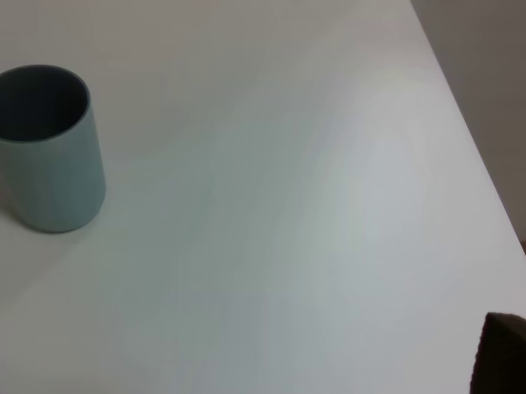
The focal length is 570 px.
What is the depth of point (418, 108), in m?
0.492
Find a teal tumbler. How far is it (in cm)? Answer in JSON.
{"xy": [45, 147], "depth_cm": 31.3}
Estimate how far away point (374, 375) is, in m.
0.338
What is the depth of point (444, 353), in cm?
34.8
